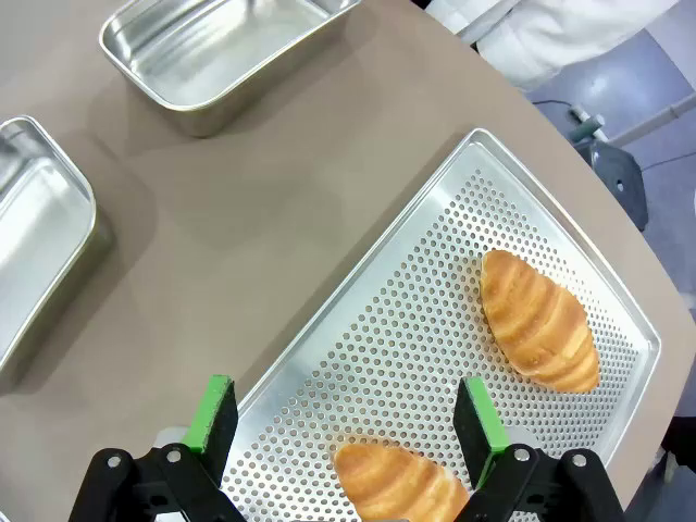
Less than 20 centimetres between the lens and the point at 425,41? (yes/no)
Answer: No
Less than 50 centimetres between the lens and the point at 67,90? (yes/no)
Answer: Yes
Less than 40 centimetres between the lens and the point at 39,86? (yes/no)
Answer: Yes
Less than 14 centimetres between the lens and the point at 210,179? (yes/no)
Answer: No
